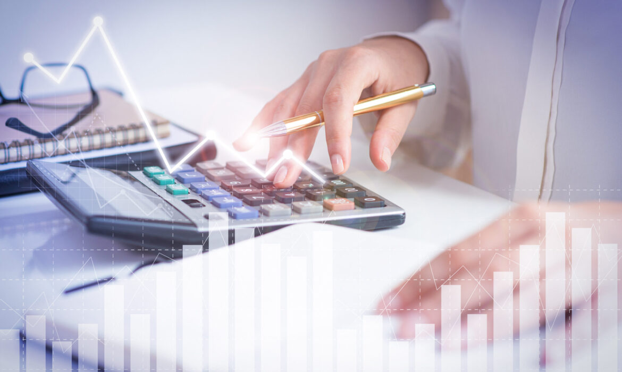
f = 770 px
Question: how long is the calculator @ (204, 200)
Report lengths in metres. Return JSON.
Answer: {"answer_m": 0.209}

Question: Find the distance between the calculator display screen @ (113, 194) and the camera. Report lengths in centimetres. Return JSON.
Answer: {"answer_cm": 43.2}

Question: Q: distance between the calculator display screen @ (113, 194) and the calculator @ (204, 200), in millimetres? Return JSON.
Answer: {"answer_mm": 51}

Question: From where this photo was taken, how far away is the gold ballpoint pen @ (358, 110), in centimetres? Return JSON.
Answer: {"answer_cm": 50.9}

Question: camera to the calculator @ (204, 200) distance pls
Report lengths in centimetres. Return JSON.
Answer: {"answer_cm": 44.6}

